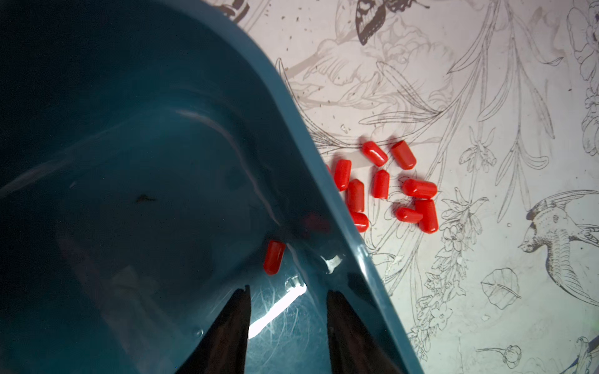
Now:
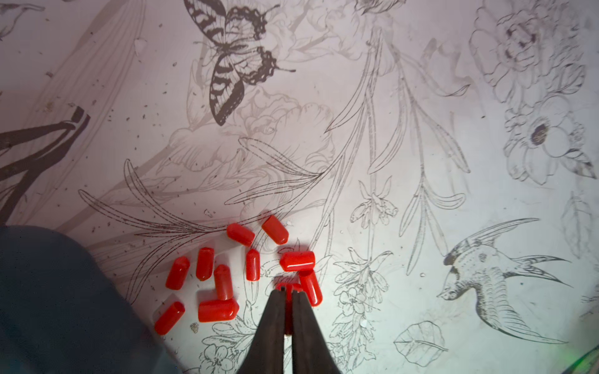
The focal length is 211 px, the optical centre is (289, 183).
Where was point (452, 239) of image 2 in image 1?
[534, 196]
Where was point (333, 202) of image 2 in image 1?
[446, 142]
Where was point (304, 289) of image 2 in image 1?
[424, 216]
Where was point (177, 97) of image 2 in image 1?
[331, 7]
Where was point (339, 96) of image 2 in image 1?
[461, 41]
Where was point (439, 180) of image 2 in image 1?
[530, 140]
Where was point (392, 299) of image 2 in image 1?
[483, 244]
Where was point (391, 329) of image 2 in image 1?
[479, 272]
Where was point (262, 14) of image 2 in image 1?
out of view
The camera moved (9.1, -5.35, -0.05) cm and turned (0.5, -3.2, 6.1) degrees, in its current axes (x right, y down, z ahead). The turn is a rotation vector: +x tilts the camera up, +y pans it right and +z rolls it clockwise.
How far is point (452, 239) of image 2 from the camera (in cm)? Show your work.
Match in image 1: (534, 196)
Lens distortion: small
Corrected for the turn = (534, 196) rotated by (-0.5, 3.2, -6.1) degrees = (564, 170)
Disparity in x = 564 - 452 = 112 px
Pixels from centre = 564 - 289 = 275 px
Depth = (focal length * move right - pixels from centre * move ahead) / disparity = (211 * 9.1 - 275 * (-0.05)) / 112 = (1920.1 - (-13.75)) / 112 = 1933.85 / 112 = 17.3 cm
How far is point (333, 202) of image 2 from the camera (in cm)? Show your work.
Match in image 1: (446, 142)
Lens distortion: small
Corrected for the turn = (446, 142) rotated by (-0.5, 3.2, -6.1) degrees = (459, 124)
Disparity in x = 459 - 333 = 126 px
Pixels from centre = 459 - 289 = 170 px
Depth = (focal length * move right - pixels from centre * move ahead) / disparity = (211 * 9.1 - 170 * (-0.05)) / 126 = (1920.1 - (-8.5)) / 126 = 1928.6 / 126 = 15.3 cm
